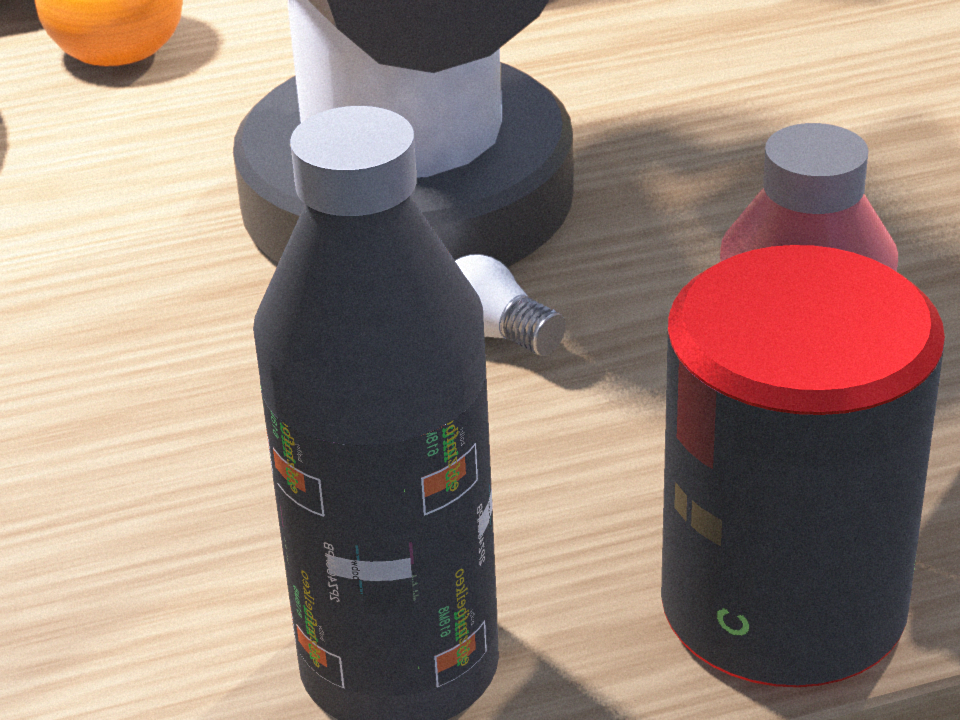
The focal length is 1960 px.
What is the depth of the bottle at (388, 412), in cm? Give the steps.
Real span ~ 5.8 cm
Edge pixels: (265, 419), (487, 408)
Span in the image = sqrt((487 - 265)**2 + (419 - 408)**2) = 222 px
Depth = focal length * real span / span in the image = 1960 * 5.8 / 222 = 51.2 cm
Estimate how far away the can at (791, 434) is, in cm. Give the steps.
Real span ~ 12.6 cm
Edge pixels: (759, 683), (817, 246)
Span in the image = sqrt((817 - 759)**2 + (683 - 246)**2) = 441 px
Depth = focal length * real span / span in the image = 1960 * 12.6 / 441 = 56.0 cm
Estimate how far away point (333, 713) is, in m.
0.565
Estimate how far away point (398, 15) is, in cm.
66.6
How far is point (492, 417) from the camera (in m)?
0.672
